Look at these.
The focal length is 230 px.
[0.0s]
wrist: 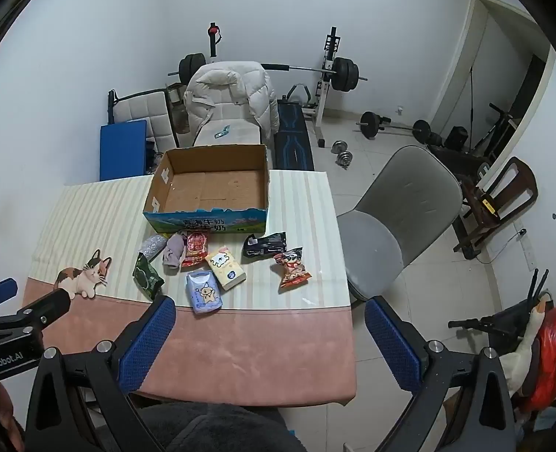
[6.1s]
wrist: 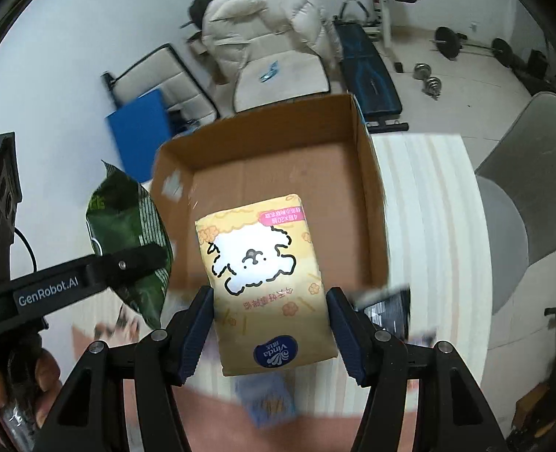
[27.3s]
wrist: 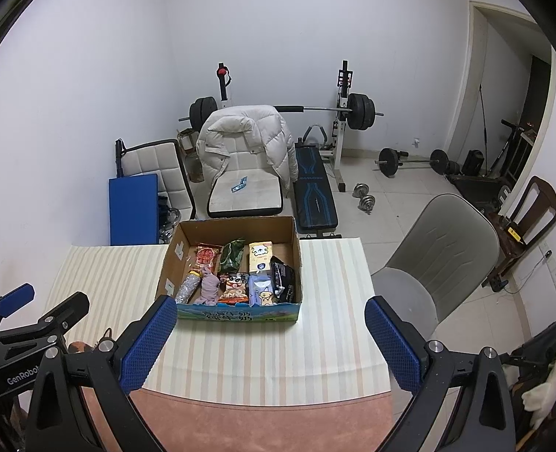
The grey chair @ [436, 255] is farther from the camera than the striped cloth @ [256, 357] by 29.1 centimeters.
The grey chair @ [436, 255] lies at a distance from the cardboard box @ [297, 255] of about 64.0 centimeters.
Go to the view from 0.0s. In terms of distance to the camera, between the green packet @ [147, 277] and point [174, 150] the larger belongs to point [174, 150].
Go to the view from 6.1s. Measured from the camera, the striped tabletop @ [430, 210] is 29.0 centimeters away.
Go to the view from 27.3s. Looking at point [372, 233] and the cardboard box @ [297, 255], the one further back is point [372, 233].
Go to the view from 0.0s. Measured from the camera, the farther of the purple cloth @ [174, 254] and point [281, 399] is the purple cloth @ [174, 254].
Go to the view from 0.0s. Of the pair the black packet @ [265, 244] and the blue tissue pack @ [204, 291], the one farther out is the black packet.
